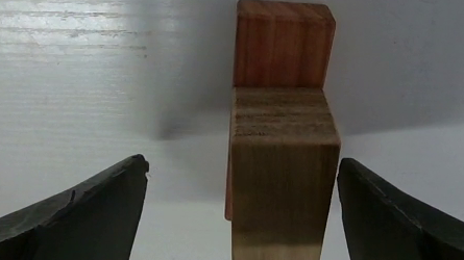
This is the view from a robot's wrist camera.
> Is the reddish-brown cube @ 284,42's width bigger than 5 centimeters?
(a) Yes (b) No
(b)
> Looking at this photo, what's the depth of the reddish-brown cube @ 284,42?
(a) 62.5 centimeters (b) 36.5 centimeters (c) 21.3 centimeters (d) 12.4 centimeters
(d)
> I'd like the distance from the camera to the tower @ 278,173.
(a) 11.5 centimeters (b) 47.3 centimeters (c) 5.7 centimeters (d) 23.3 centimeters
(a)
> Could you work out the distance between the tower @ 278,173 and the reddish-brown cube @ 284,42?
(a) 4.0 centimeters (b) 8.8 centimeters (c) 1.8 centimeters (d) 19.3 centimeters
(a)
